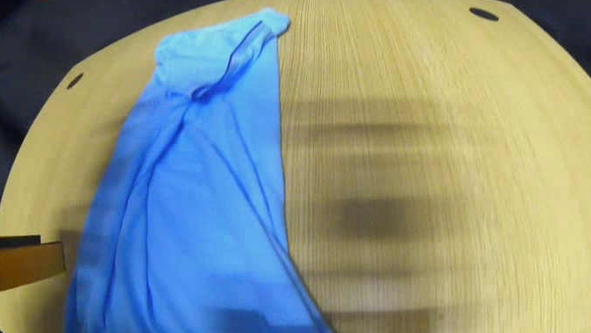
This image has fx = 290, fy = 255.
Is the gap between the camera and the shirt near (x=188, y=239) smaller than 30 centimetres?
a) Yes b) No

a

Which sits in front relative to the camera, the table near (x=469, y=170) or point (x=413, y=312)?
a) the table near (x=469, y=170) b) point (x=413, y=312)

b

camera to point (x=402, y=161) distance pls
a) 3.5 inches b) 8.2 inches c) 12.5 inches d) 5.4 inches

b

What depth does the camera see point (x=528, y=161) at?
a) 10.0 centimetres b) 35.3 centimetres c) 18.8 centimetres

c

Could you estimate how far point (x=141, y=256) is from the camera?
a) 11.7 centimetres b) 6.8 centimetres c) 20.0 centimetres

c

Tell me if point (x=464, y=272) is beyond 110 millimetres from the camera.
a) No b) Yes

b

